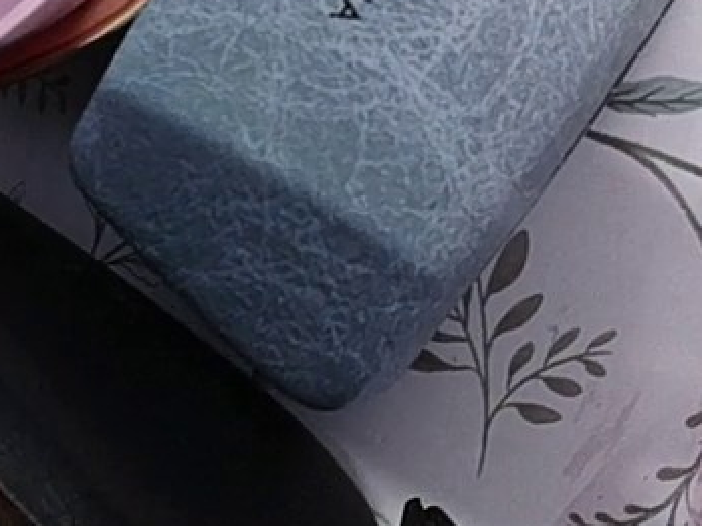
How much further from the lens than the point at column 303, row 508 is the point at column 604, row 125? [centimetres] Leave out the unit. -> 2.0
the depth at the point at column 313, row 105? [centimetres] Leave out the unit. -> 9.0
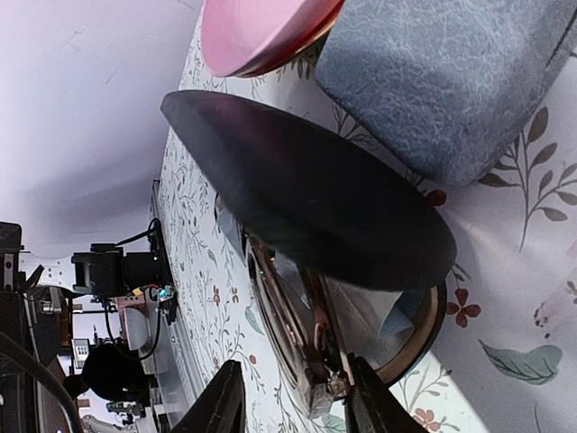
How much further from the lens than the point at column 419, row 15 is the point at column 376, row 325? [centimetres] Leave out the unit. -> 2.8
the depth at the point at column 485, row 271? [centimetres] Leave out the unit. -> 8.1
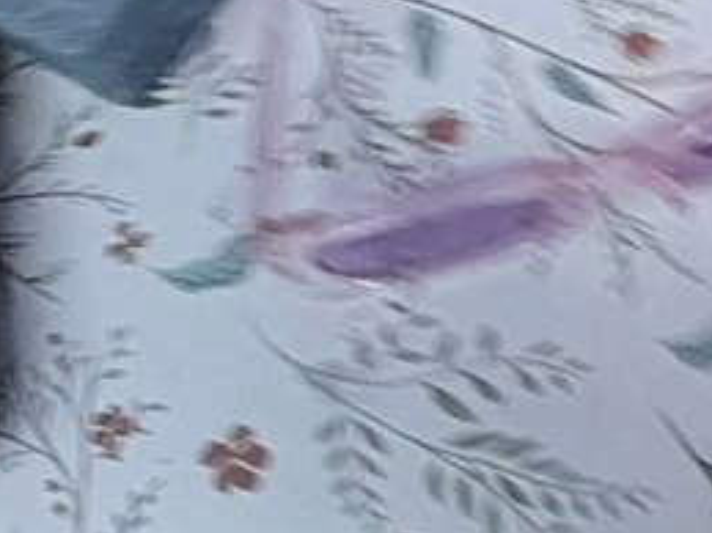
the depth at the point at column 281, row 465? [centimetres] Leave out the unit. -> 21.2
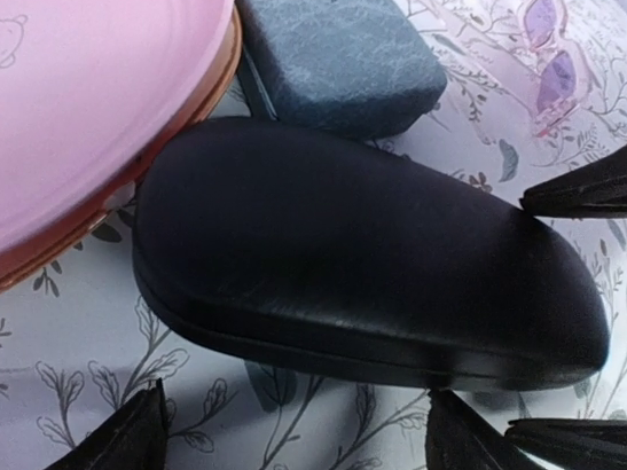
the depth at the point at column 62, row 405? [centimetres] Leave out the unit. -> 8.9
